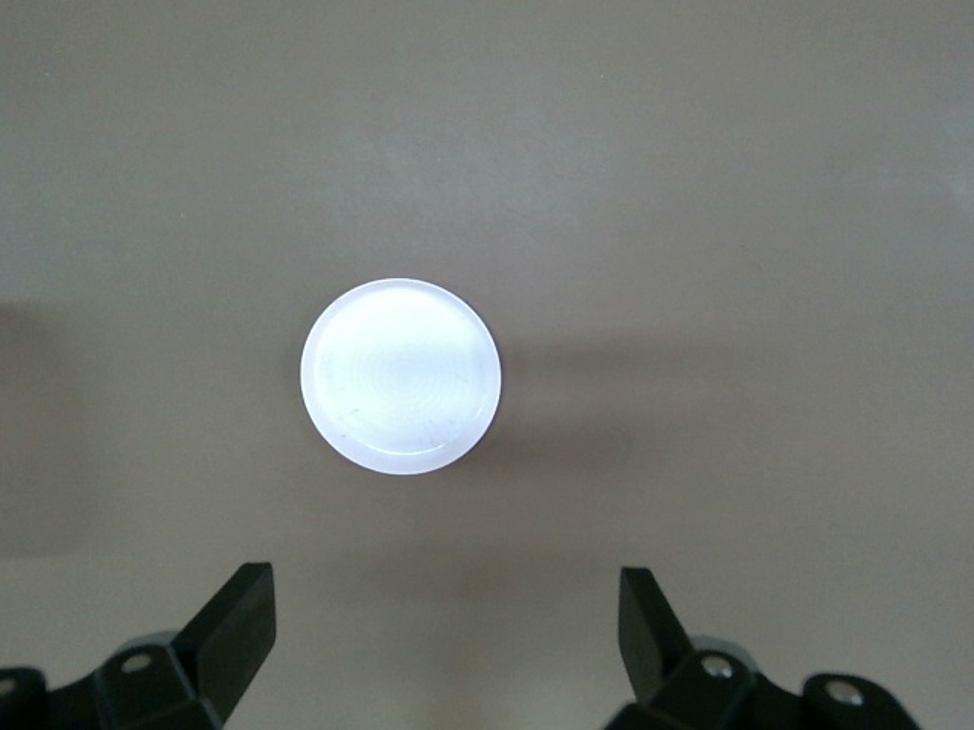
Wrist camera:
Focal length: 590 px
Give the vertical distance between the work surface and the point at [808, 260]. 0.000 m
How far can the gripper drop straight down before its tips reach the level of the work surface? 0.392 m
